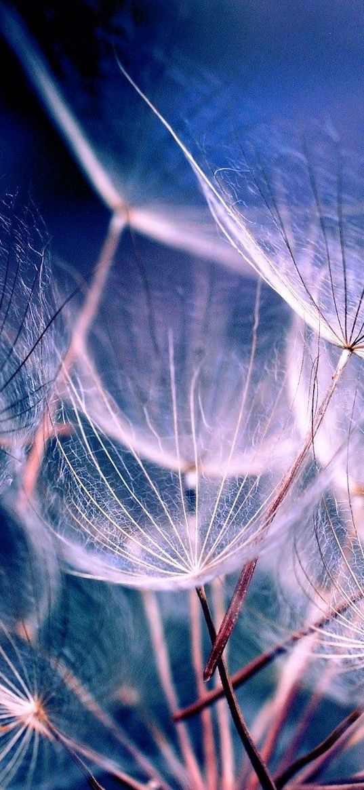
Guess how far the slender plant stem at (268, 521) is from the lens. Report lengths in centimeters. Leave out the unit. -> 3.2
